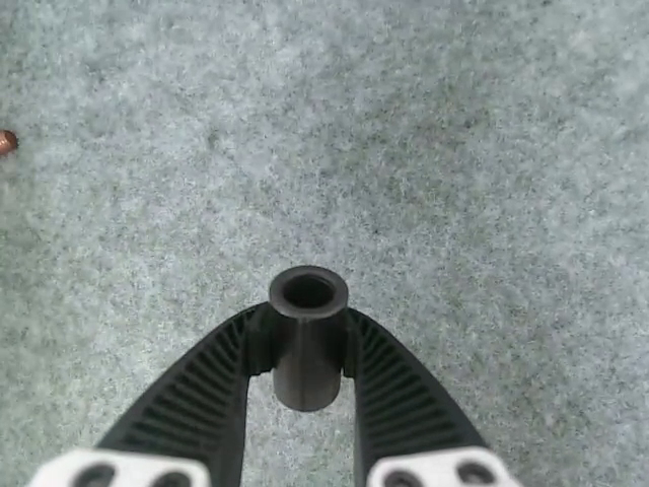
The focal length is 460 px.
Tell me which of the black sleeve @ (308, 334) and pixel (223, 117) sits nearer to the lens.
the black sleeve @ (308, 334)

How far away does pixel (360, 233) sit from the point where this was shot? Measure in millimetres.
The depth is 195 mm.

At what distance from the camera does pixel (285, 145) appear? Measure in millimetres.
Its depth is about 199 mm.

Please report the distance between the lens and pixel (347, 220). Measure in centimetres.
Somewhere near 19.6 cm.

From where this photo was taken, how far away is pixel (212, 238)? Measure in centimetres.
20.4 cm, roughly.

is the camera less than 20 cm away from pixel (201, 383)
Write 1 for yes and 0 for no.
1

